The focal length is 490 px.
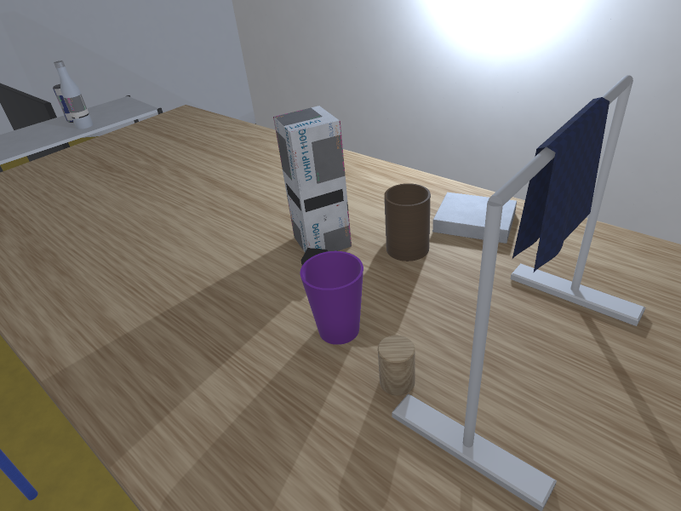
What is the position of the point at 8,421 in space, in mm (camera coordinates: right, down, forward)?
(-1127, 561, 1648)

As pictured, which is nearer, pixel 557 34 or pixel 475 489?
pixel 475 489

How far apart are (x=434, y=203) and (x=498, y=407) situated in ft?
1.409

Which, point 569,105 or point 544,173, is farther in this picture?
point 569,105

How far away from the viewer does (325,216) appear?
2.386 feet

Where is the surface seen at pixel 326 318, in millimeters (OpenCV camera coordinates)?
(-17, 75, 578)

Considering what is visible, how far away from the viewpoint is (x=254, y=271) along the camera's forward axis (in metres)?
0.748

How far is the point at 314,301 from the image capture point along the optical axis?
0.565 metres

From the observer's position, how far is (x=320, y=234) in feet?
2.429

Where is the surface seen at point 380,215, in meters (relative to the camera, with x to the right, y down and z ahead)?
(0.070, -0.069, 0.846)

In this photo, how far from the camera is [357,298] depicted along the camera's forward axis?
57.1cm

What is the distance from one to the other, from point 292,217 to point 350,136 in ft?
2.298

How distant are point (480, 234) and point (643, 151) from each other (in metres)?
0.416

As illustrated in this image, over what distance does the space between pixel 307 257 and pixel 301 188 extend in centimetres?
10.1

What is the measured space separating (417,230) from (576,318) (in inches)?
9.35

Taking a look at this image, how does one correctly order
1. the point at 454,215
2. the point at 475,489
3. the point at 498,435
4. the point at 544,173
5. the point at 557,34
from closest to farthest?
the point at 544,173
the point at 475,489
the point at 498,435
the point at 454,215
the point at 557,34

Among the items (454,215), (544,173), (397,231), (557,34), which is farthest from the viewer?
(557,34)

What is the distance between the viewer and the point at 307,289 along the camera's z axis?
55.9 centimetres

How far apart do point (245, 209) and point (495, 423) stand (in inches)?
23.18

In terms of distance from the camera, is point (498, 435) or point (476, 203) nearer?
point (498, 435)

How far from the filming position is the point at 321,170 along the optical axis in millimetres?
684

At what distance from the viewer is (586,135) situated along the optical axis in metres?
0.401

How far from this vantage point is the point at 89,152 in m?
1.206
